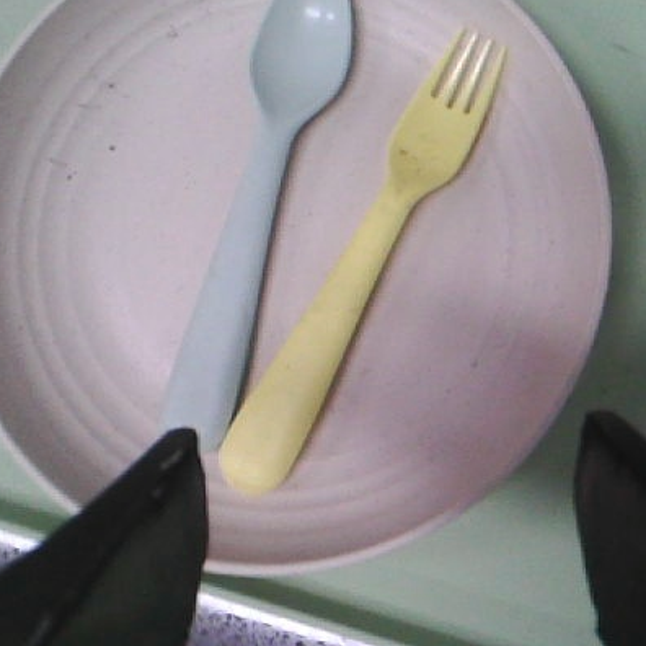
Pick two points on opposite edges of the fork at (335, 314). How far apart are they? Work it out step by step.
Physical size ≈ 16.2 cm
Edge pixels: (239, 490), (487, 40)
Size in pixels = √((487 − 239)² + (490 − 40)²) = 514 px
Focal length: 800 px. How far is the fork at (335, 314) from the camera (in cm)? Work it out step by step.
Depth = focal length × physical size ÷ size in pixels = 800 × 16.2 ÷ 514 = 25.2 cm
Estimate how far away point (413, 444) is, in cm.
24.4
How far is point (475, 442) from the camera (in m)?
0.235
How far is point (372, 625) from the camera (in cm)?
24.6
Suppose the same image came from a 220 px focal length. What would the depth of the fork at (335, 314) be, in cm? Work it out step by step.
Depth = focal length × physical size ÷ size in pixels = 220 × 16.2 ÷ 514 = 6.9 cm
